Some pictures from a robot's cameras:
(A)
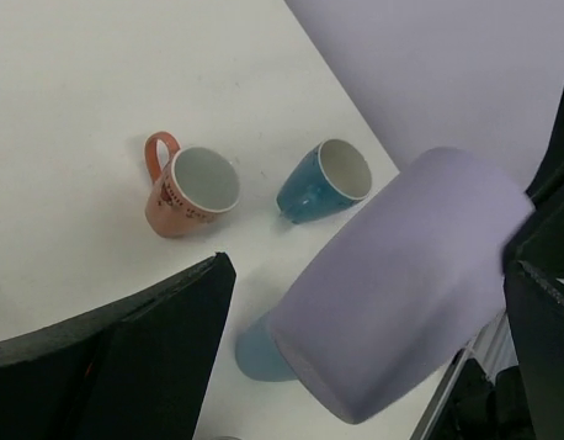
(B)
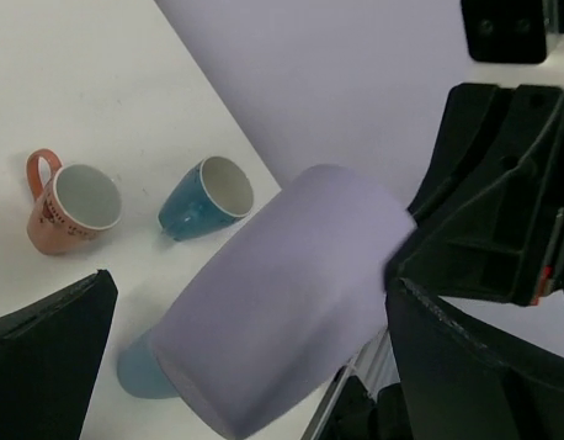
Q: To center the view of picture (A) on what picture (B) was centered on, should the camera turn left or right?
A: Right.
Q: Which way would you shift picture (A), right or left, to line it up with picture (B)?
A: Left.
